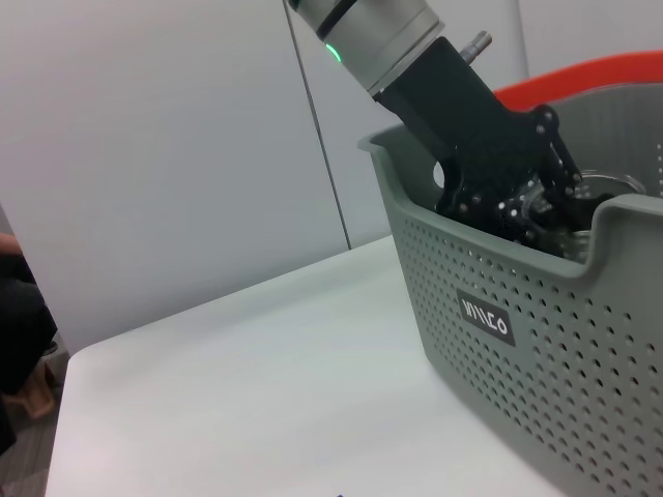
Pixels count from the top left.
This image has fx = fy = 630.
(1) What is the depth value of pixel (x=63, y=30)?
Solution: 72.5 centimeters
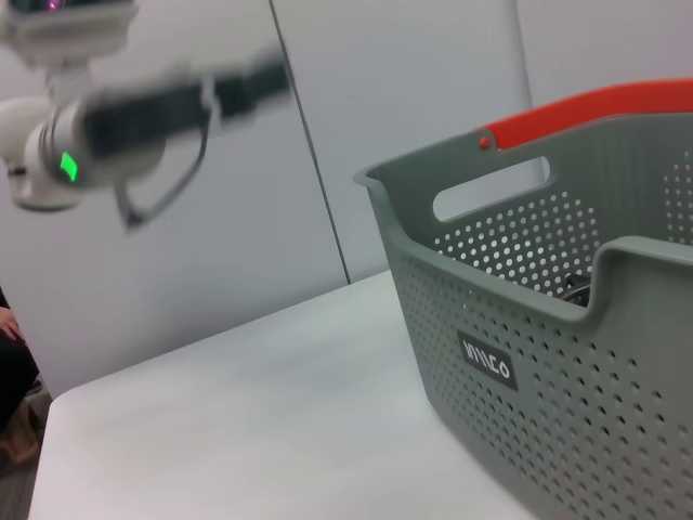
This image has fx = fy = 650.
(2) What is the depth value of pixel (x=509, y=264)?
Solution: 56.8 centimeters
